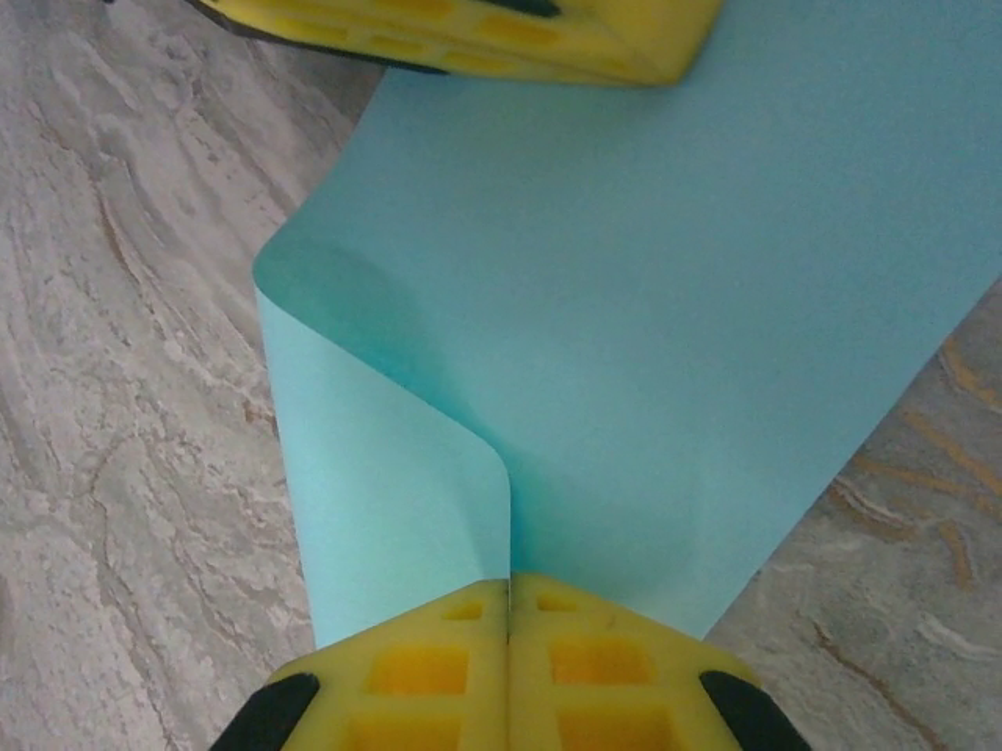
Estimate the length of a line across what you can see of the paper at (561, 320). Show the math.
Actual span ≈ 11.5 cm
Edge pixels: (265, 328), (964, 311)
Span in the image = sqrt((964 - 265)^2 + (328 - 311)^2) = 699 px
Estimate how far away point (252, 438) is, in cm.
12.4
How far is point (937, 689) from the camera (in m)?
0.079
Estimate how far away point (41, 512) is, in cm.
15.0
